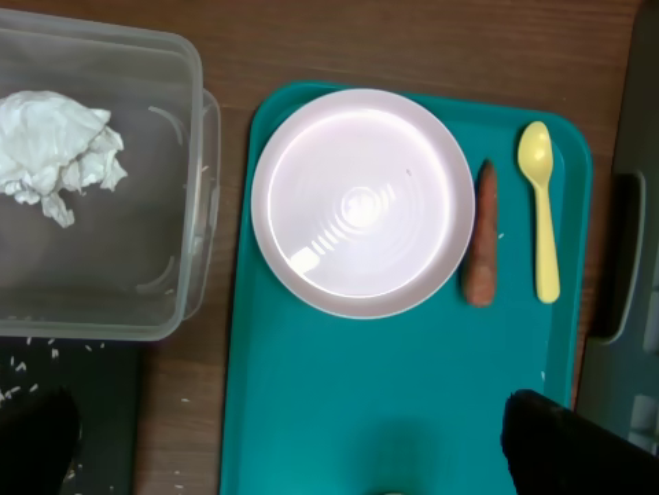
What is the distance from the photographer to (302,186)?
1.226ft

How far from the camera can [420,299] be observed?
1.269ft

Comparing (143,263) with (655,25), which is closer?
(143,263)

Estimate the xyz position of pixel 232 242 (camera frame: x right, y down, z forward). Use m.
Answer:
(-0.081, -0.004, 0.367)

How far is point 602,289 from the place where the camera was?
17.17 inches

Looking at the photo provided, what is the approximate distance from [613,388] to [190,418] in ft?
1.191

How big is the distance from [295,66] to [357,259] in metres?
0.171

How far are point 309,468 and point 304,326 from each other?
12.3cm

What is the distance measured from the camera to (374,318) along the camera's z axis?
1.244ft

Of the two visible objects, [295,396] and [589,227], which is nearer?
[295,396]

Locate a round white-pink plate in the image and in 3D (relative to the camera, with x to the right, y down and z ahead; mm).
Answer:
[363, 202], at (28, -38, 385)

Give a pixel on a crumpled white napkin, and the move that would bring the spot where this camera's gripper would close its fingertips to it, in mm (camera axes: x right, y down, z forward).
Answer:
[48,149], offset (-187, -103, 201)

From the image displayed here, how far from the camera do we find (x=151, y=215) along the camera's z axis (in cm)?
35.3

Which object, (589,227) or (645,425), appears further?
(589,227)

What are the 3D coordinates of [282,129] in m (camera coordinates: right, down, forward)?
(-0.038, -0.094, 0.356)

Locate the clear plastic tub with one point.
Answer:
(188,164)

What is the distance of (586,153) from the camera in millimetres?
412

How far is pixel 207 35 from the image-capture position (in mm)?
361

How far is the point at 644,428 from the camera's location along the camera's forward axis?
14.73 inches

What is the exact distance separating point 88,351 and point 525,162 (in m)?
0.402
